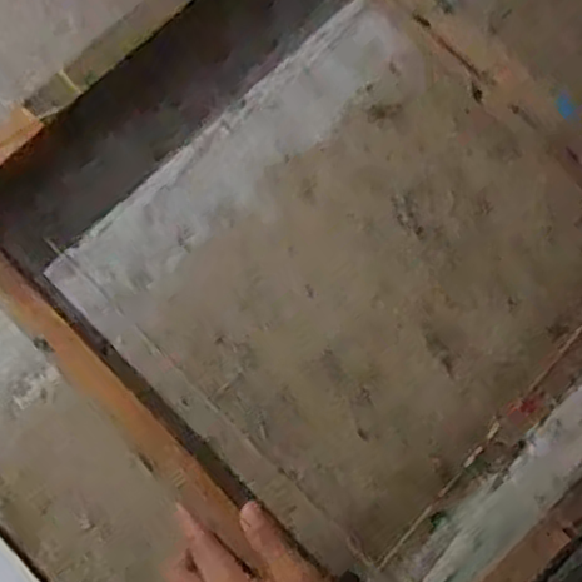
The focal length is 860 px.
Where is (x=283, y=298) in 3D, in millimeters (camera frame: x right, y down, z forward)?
(-5, 6, 660)

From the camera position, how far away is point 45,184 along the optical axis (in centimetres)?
66.6

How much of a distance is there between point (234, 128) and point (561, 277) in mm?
280

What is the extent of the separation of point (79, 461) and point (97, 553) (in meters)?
0.069

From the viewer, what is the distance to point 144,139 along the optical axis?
697 mm

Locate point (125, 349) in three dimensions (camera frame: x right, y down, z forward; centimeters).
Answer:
(-12.5, 4.4, 66.1)

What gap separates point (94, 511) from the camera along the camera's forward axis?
2.115ft

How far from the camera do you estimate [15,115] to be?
2.140 ft

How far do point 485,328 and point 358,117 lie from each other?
7.70 inches

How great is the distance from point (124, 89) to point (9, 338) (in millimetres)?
212

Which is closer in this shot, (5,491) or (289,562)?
(289,562)

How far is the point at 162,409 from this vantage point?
0.649m

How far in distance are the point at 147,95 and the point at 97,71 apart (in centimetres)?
4.4

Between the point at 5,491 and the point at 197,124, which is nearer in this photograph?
the point at 5,491

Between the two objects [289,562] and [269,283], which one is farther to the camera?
[269,283]

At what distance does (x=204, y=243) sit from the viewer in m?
0.671

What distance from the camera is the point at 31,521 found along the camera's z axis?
636 millimetres

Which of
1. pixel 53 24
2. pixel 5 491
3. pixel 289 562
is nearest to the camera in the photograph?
pixel 289 562

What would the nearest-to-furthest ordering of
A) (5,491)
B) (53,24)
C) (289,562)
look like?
(289,562), (5,491), (53,24)

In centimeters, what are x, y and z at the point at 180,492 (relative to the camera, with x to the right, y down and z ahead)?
(-7.4, 13.6, 58.9)

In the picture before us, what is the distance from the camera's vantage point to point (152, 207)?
673mm

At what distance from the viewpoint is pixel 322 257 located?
0.665 metres

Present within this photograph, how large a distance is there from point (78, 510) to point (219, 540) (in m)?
0.127
